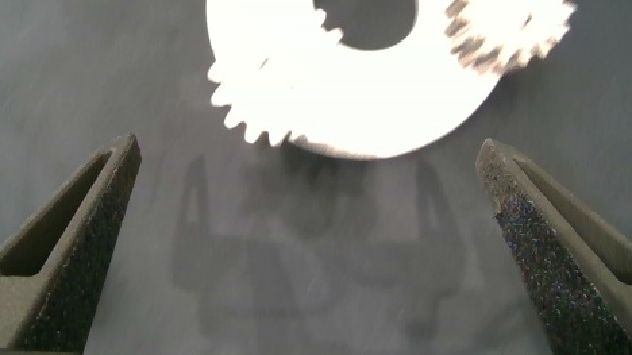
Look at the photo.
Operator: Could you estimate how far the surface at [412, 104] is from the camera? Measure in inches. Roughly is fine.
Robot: Somewhere near 8 in.
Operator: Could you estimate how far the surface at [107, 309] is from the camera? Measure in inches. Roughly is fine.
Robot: Somewhere near 8 in.
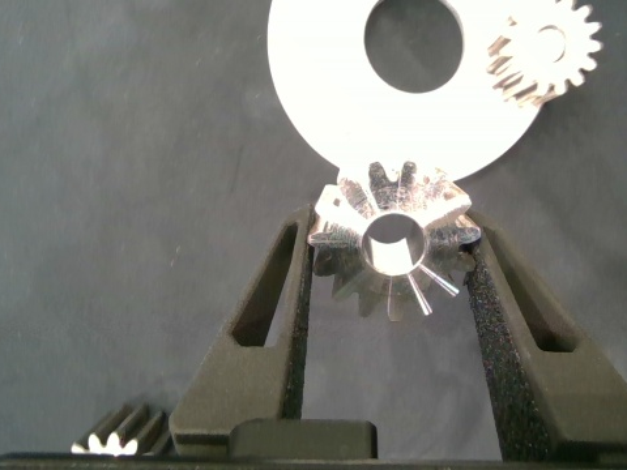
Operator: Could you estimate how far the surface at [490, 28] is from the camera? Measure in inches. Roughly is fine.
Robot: Somewhere near 8 in.
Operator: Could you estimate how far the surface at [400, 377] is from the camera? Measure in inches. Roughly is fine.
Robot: Somewhere near 9 in.
